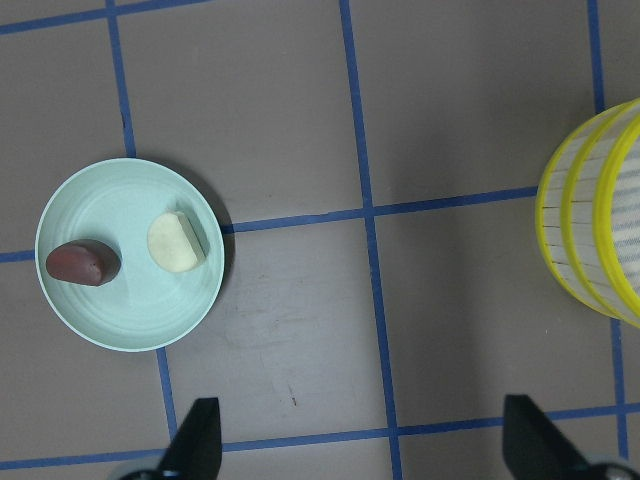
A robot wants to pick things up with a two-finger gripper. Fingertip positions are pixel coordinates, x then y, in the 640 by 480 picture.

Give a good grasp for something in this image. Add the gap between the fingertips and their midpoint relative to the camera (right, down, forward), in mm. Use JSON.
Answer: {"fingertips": [[86, 288], [95, 230]], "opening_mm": 64, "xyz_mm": [-247, 22, 490]}

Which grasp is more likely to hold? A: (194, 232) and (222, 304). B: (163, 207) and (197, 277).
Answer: B

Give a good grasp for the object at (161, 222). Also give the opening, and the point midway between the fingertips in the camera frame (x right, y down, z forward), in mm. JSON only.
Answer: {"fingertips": [[162, 206], [201, 277]], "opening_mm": 84, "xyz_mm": [-149, 3, 484]}

